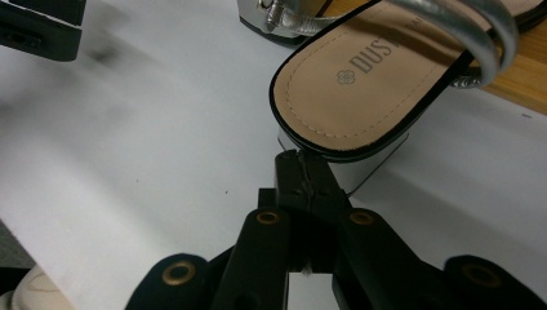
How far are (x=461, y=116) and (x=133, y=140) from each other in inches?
8.33

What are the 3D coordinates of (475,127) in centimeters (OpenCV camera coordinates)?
(10.9, -1.5, 15.0)

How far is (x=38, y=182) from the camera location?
0.216 meters

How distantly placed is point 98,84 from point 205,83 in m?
0.097

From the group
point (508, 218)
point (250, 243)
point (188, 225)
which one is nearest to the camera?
point (250, 243)

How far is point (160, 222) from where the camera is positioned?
18.2cm

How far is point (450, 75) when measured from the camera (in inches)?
3.76

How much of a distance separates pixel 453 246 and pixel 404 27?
0.352 feet

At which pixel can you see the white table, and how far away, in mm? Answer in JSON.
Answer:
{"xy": [160, 160], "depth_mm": 194}

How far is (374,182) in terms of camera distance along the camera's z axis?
0.511ft

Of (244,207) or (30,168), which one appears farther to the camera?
(30,168)

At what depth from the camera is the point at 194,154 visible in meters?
0.189

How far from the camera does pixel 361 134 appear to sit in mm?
91

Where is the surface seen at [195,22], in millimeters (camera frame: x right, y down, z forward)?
(-60, -103, 218)

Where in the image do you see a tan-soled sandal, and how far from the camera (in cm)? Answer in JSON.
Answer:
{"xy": [360, 83], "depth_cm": 9.8}

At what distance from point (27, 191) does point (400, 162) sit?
0.883 feet

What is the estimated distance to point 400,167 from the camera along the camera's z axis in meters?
0.155

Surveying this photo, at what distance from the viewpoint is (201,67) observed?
0.673ft

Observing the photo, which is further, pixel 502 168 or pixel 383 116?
pixel 502 168
